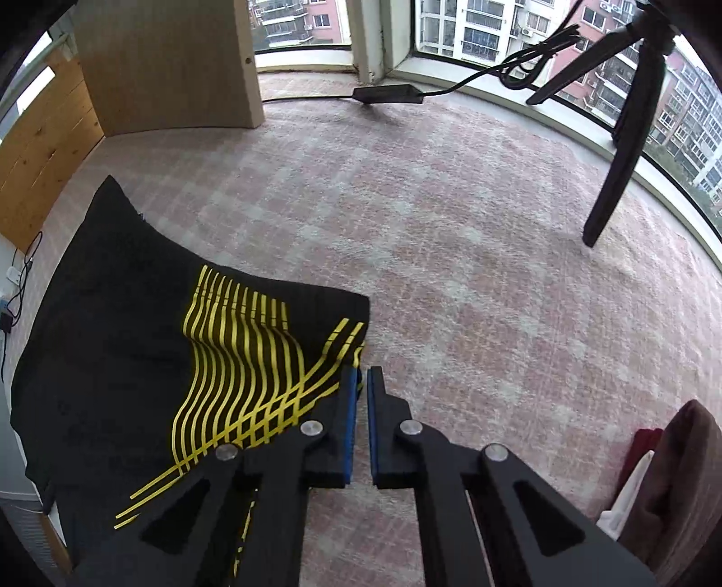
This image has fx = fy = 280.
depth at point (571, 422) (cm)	11.1
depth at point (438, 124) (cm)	20.1
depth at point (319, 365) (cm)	13.2
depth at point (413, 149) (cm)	19.1
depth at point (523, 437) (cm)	11.4
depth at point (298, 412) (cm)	12.5
